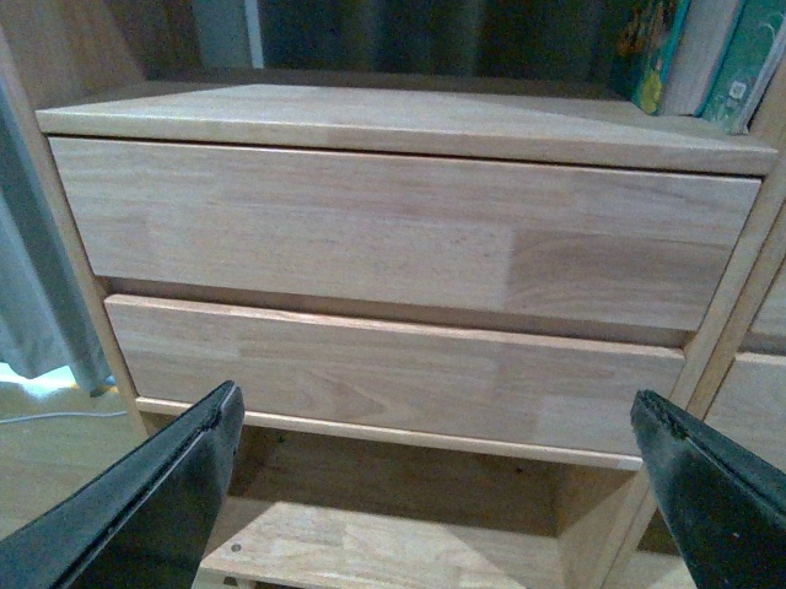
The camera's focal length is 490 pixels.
Input: How far left or right should I steer the arm to line up with the teal book at (757, 43) in m? Count left as positive.
Output: -0.253
Input: Approach-axis distance from fingertips to the teal book at (757, 43), please. [m]
Output: 0.316
